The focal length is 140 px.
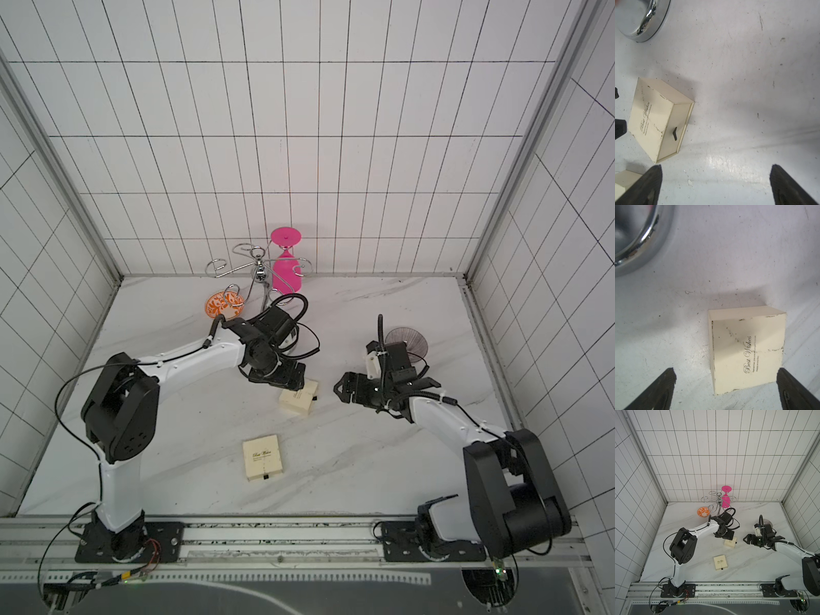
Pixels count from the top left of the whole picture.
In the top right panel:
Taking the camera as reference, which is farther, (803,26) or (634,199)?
(803,26)

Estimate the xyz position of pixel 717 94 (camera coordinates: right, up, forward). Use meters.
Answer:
(0.000, 0.009, 0.160)

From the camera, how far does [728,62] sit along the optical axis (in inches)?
5.95

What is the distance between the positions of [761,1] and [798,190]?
14.8 centimetres

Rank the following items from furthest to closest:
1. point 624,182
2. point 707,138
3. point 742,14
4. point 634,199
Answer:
point 624,182 → point 707,138 → point 742,14 → point 634,199

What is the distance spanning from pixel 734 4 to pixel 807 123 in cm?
13.4

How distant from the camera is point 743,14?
0.140 metres

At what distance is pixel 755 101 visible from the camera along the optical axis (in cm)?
13.7

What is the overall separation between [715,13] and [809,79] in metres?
0.123

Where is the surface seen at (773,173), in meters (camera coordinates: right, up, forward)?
(0.038, -0.045, 0.096)

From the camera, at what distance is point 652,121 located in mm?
168

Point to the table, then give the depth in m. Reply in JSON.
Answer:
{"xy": [778, 80], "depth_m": 0.125}

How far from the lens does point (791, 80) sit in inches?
4.72

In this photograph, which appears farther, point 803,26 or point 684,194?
point 684,194

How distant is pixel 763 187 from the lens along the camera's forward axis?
13.5 cm

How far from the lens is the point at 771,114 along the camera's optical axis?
130 mm

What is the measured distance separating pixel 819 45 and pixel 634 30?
0.828 feet

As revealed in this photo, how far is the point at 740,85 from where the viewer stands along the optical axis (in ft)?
0.474
